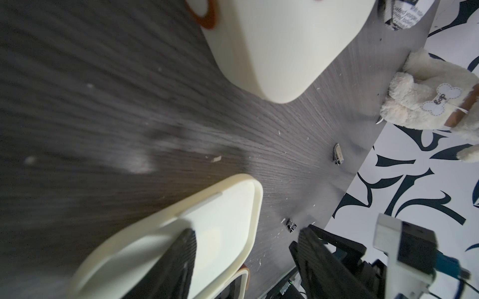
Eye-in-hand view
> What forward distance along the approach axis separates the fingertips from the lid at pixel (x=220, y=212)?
0.8 in.
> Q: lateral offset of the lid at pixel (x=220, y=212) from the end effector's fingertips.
Left 0.6 in.
